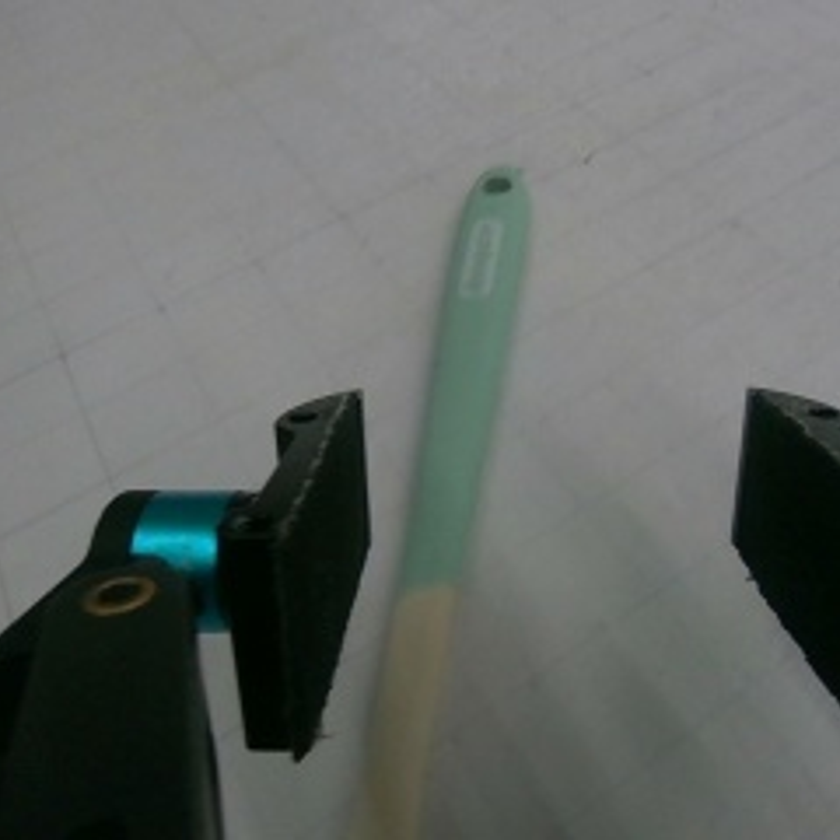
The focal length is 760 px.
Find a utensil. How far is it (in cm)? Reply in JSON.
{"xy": [470, 369], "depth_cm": 14.9}
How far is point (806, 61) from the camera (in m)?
0.201
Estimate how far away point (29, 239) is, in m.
0.196
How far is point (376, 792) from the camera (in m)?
0.113
